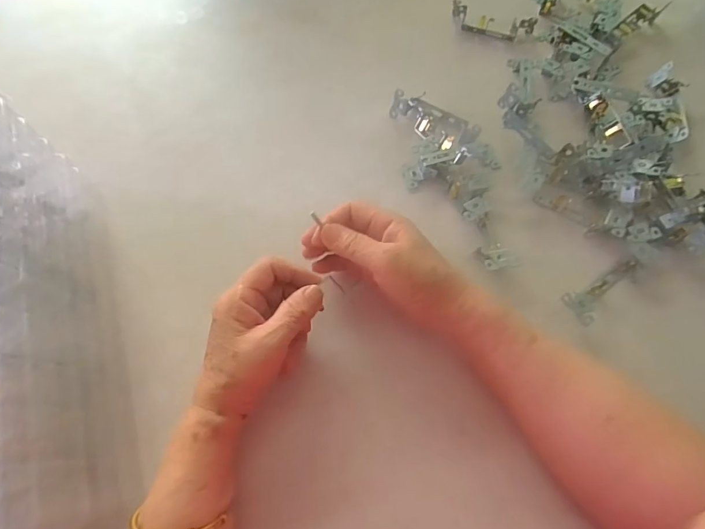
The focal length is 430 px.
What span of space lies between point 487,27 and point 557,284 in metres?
0.341

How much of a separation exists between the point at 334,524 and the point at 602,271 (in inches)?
12.91

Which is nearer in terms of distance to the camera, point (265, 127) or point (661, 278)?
point (661, 278)

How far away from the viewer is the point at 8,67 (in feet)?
1.818

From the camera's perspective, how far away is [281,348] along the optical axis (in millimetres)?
336

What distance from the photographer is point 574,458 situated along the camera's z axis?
316 millimetres

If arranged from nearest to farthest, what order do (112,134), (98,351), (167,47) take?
(98,351) → (112,134) → (167,47)

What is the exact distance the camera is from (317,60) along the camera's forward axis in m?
0.544

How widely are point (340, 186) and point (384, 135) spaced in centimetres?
8.3

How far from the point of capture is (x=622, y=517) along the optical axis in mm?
313

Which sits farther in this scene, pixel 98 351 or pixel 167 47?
pixel 167 47

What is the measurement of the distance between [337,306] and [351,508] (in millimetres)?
161

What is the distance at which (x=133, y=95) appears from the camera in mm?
536

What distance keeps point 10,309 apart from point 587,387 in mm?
407

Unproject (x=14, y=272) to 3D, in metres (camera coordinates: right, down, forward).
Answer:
(-0.240, 0.006, 0.310)

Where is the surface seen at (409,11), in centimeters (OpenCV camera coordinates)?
(7.6, -33.5, 56.1)

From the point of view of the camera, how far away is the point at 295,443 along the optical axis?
1.201ft

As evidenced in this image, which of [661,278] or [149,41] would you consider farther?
[149,41]

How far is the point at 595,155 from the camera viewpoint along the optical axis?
17.50 inches

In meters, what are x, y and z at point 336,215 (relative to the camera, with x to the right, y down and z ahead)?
(-0.014, -0.044, 0.378)

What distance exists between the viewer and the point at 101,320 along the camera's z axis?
1.313ft

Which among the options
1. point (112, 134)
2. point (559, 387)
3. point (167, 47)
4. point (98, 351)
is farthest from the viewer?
point (167, 47)

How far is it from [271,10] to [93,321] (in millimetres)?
458
